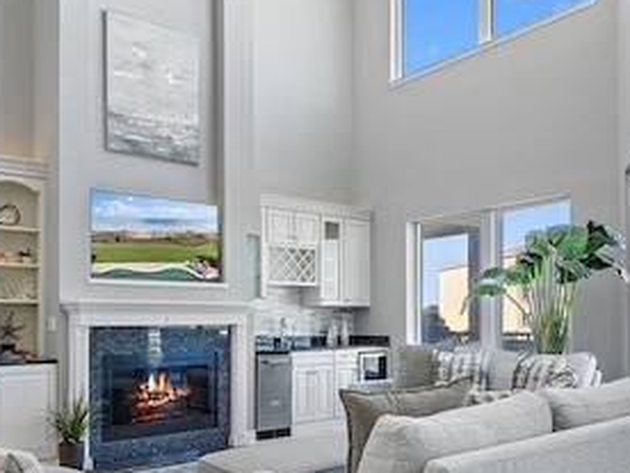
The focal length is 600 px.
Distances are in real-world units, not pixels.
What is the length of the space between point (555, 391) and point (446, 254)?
14.3 feet

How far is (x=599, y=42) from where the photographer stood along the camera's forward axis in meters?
5.79

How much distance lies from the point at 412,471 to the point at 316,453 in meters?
1.50

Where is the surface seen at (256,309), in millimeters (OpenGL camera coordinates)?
(-690, -865, -6784)

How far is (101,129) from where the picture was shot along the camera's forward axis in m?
5.27

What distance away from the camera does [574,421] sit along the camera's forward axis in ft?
8.21

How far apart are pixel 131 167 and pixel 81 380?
6.34ft

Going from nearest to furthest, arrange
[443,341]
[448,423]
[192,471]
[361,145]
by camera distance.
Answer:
[448,423], [192,471], [443,341], [361,145]

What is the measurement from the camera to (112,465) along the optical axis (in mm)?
4722

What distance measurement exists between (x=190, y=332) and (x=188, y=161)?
63.5 inches

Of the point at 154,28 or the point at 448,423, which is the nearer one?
the point at 448,423

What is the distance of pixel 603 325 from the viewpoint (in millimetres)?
5420

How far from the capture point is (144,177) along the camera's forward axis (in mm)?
5462

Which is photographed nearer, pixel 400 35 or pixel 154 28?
pixel 154 28

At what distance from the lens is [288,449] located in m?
3.43

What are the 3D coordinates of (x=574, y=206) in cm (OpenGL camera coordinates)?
(231, 21, -579)

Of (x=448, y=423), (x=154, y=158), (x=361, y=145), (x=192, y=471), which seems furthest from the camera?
(x=361, y=145)

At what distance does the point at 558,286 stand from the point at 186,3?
166 inches

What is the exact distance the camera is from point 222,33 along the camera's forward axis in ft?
19.9

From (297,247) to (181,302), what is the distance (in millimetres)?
1913

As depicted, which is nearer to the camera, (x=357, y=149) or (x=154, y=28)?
(x=154, y=28)

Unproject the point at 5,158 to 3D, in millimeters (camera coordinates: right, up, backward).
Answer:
(-2623, 632, -4994)

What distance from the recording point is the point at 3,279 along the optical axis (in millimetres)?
5104
